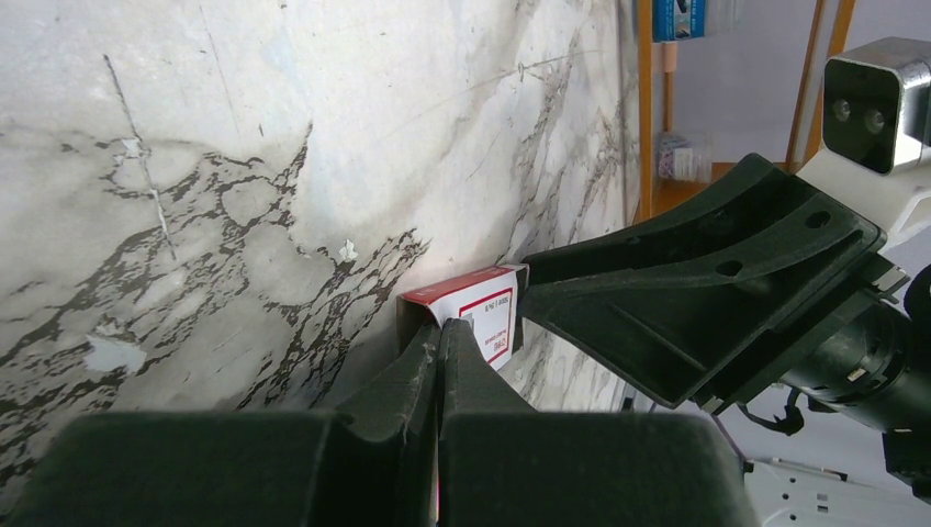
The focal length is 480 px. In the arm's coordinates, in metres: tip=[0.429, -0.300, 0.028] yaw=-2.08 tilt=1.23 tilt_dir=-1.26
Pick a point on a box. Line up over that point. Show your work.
Box: pixel (477, 296)
Where the gripper would land: (419, 325)
Gap right in the image ≈ 0.019 m
Gap up in the image ≈ 0.007 m
Image right, in the arm's axes = (cos(yaw), sin(yaw)) = (cos(-2.08), sin(-2.08)) = (-0.487, -0.873)
Image up, in the arm's axes = (-sin(yaw), cos(yaw)) = (0.873, -0.487)
Move = gap right × image right + gap up × image up = 0.019 × (-0.487, -0.873) + 0.007 × (0.873, -0.487) = (-0.003, -0.020) m
Target = tip + move = (0.429, -0.300) + (-0.003, -0.020) = (0.426, -0.320) m
Distance to move = √((-0.003)² + (-0.020)²) = 0.02022 m
Already lined up (within 0.02 m)? 0.02022 ≥ 0.02, so no
